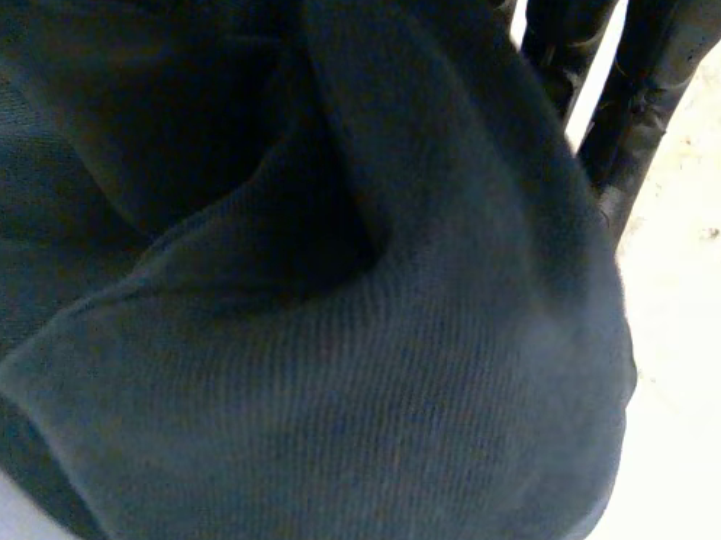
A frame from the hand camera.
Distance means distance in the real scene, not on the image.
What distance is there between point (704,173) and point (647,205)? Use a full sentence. The estimated distance from point (647,205) to point (704,173) is 5.9 centimeters.
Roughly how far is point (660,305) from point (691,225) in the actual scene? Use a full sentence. The actual distance between point (660,305) and point (691,225) is close to 8.3 centimeters.
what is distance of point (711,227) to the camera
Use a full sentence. Point (711,227) is at a depth of 52.5 centimeters.
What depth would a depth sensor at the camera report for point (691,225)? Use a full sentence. The estimated depth of point (691,225) from the camera is 53.6 centimeters.
